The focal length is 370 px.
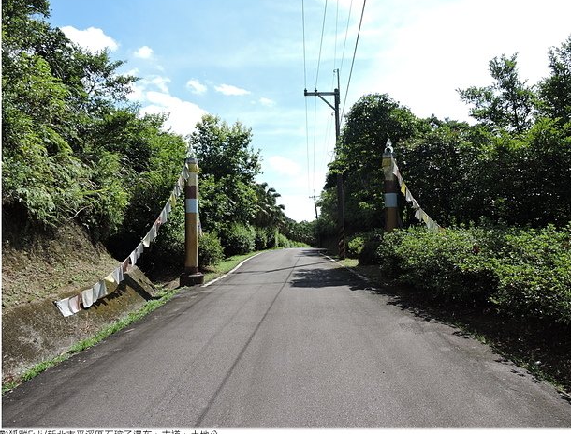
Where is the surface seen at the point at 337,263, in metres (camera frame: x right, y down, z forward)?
(2.33, 2.09, 16.56)

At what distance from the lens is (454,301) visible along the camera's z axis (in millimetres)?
6721

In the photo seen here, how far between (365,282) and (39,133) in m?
8.43

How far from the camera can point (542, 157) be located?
9.11 metres

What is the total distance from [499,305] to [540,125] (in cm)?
622

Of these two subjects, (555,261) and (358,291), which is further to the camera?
(358,291)

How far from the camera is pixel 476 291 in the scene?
6.19m

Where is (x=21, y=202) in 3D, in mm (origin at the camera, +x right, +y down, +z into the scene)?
(-4560, -243, 6425)

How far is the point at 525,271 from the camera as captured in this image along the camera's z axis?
16.2 ft

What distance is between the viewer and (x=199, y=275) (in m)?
11.2

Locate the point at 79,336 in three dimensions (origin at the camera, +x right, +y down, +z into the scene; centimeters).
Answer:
(-321, 186, 580)

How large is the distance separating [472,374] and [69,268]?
23.2 ft

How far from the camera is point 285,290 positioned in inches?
372

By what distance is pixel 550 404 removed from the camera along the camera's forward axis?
131 inches

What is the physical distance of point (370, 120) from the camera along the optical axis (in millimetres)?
14246

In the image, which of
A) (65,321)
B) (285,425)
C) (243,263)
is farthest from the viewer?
(243,263)

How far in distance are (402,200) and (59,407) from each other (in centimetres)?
1220

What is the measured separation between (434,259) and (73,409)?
628 cm

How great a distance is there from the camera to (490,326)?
17.9 ft

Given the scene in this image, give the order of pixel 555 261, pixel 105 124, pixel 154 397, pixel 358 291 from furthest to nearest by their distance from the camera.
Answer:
pixel 105 124, pixel 358 291, pixel 555 261, pixel 154 397

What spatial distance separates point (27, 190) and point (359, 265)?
1113 centimetres

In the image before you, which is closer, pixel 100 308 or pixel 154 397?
pixel 154 397

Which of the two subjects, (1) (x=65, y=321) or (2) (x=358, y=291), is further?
(2) (x=358, y=291)
